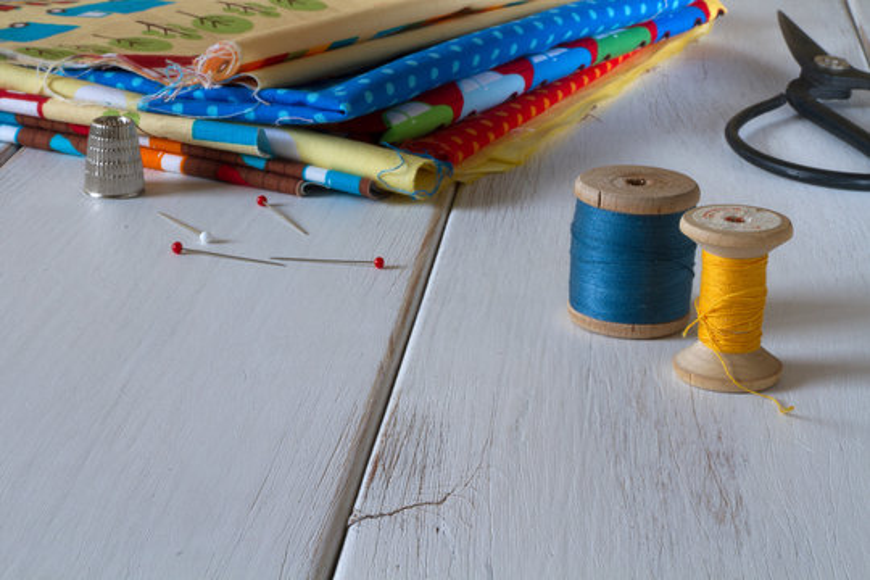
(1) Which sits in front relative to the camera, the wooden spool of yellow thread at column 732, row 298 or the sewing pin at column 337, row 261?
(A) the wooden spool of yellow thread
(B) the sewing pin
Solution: A
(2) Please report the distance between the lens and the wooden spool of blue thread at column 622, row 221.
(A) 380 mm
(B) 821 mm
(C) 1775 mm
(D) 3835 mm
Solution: A
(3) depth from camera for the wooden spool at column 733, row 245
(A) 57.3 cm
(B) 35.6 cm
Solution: B
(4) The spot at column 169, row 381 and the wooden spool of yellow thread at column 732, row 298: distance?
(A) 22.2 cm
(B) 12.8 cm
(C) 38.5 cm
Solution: B
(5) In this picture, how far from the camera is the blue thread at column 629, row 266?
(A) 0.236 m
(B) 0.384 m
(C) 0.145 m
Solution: B
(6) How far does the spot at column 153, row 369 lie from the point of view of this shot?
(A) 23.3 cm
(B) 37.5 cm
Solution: B
